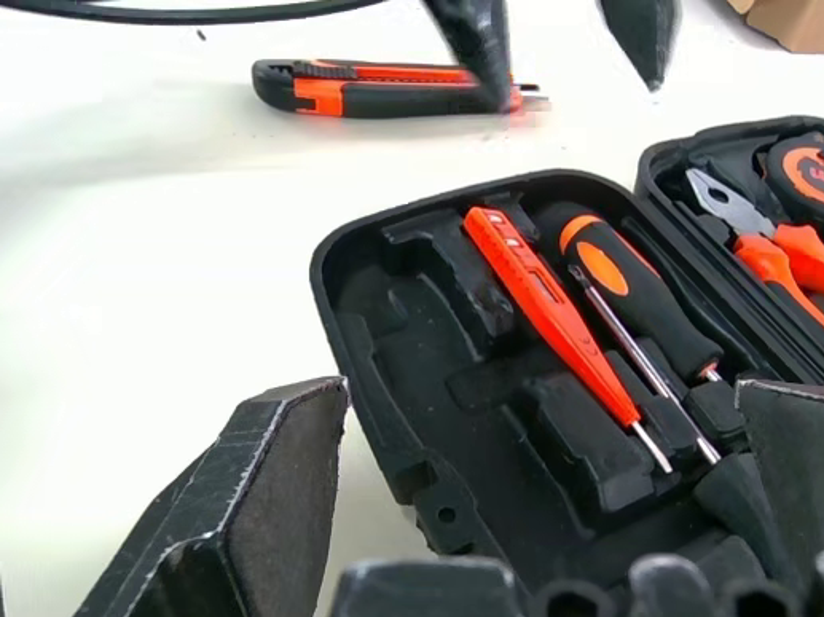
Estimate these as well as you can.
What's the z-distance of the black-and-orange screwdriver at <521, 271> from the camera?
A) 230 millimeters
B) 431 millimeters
A
